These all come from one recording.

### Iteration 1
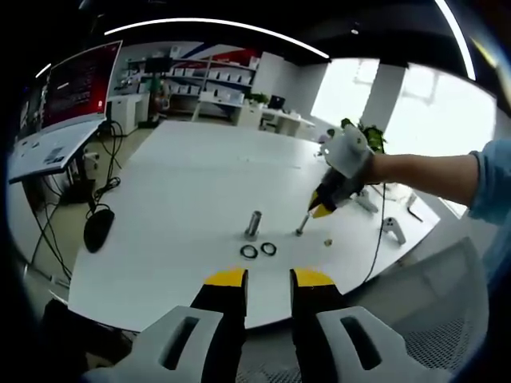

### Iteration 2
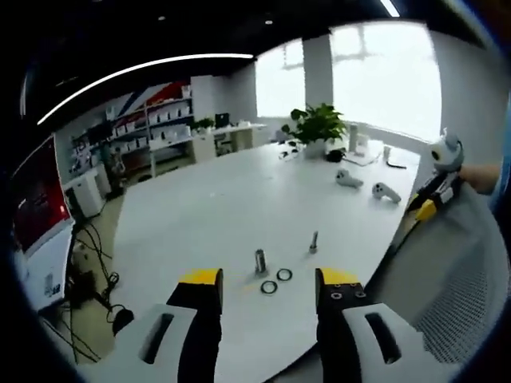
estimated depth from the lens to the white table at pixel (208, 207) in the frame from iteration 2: 23.3 inches
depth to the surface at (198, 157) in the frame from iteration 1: 24.1 inches
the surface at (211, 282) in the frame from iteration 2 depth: 3.4 inches
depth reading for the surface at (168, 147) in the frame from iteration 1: 24.2 inches
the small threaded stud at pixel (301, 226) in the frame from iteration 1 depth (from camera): 15.9 inches
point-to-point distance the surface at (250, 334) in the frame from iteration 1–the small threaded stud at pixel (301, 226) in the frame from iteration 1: 10.8 inches
